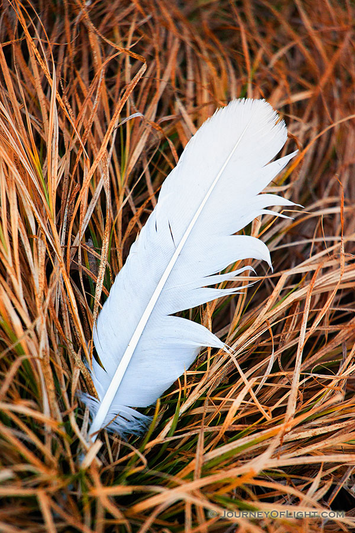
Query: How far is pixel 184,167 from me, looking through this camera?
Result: 0.186 m.
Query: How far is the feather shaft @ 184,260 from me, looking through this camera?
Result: 0.182 m.
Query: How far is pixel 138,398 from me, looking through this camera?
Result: 0.179 m.
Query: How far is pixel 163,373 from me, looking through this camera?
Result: 0.179 m.
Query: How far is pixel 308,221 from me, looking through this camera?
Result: 0.242 m.
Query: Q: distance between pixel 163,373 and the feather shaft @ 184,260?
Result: 0.040 m.
